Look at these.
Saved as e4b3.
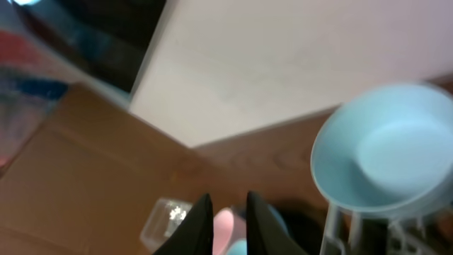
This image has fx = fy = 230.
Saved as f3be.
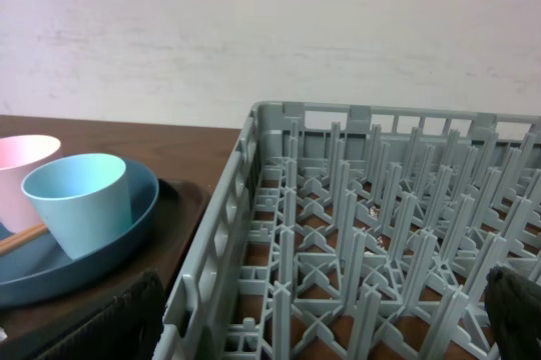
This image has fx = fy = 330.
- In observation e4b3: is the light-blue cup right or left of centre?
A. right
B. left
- A
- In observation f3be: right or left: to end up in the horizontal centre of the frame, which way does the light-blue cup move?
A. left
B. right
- B
